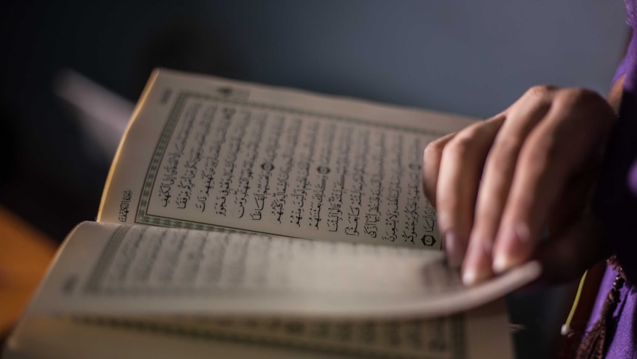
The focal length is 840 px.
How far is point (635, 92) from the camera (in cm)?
34.1
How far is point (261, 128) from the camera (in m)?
0.459
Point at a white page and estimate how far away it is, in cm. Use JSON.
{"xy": [253, 277], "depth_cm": 33.1}
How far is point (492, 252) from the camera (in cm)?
32.2
